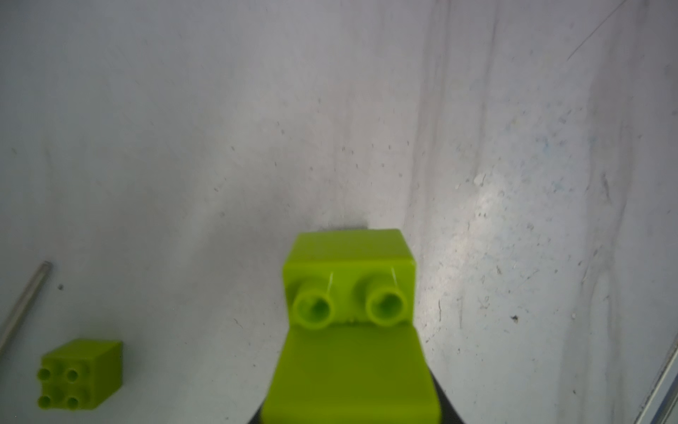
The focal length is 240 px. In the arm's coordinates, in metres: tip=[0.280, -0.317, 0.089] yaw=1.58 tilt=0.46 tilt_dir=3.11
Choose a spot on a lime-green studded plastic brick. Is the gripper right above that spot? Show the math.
Lime-green studded plastic brick: at (81, 370)
Where the gripper would land: (348, 289)
Gap right in the image ≈ -0.163 m
Gap up in the image ≈ -0.038 m
Image right, in the arm's axes = (cos(yaw), sin(yaw)) = (cos(1.58), sin(1.58)) = (-0.009, 1.000)
Image up, in the arm's axes = (-sin(yaw), cos(yaw)) = (-1.000, -0.009)
Move = gap right × image right + gap up × image up = -0.163 × (-0.009, 1.000) + (-0.038) × (-1.000, -0.009) = (0.039, -0.163) m
Target = tip + move = (0.280, -0.317) + (0.039, -0.163) = (0.319, -0.480) m
Distance to move = √(0.039² + (-0.163)²) = 0.168 m
Lined up (within 0.02 m)? 0.168 ≥ 0.02, so no
